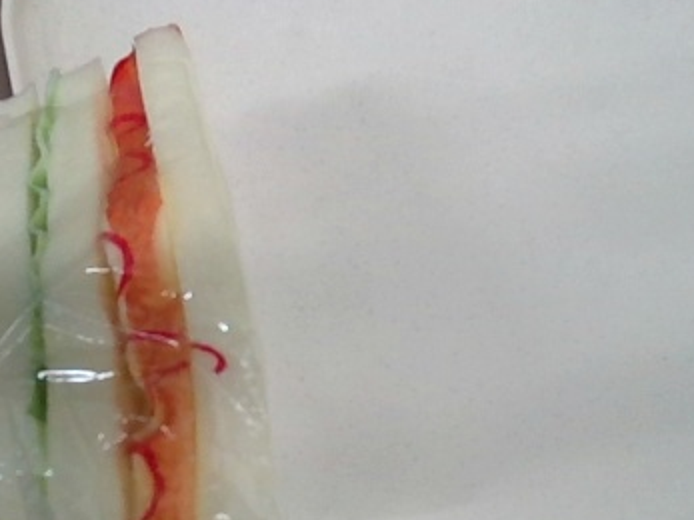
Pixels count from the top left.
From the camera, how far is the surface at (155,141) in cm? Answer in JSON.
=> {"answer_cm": 16.3}
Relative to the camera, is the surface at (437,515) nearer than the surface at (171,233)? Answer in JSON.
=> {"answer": false}
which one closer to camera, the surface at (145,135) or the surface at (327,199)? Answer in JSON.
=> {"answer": "surface at (145,135)"}
